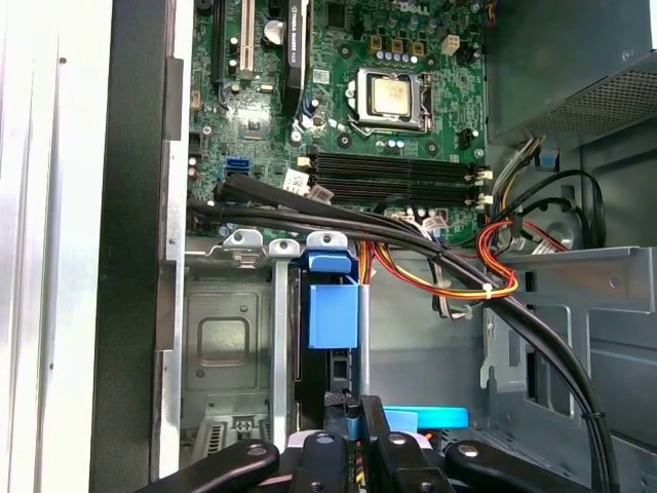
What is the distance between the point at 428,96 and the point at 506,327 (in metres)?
0.196

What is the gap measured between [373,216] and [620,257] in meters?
0.140

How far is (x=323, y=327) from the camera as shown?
0.165 meters

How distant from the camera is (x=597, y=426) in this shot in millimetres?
212

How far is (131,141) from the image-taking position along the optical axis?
0.460 ft

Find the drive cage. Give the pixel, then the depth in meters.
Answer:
(231, 339), 0.306 meters

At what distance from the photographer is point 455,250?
13.12 inches

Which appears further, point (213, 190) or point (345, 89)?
point (345, 89)

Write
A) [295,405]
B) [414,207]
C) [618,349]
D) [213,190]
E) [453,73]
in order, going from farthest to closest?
1. [453,73]
2. [414,207]
3. [213,190]
4. [618,349]
5. [295,405]

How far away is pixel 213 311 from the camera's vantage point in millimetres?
305

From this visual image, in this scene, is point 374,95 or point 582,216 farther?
point 582,216

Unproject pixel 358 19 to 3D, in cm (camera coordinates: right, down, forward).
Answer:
(2.4, -19.1, 33.1)

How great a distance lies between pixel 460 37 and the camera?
35.0 cm

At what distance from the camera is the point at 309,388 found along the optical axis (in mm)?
168

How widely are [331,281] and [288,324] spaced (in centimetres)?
2.5

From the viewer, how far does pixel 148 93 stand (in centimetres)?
14.2

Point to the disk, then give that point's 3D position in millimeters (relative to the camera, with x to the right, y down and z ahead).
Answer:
(335, 313), at (2, 25, 167)

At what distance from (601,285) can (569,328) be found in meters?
0.036

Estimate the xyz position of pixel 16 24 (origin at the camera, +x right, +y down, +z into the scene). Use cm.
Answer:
(-22.8, -16.6, 29.4)
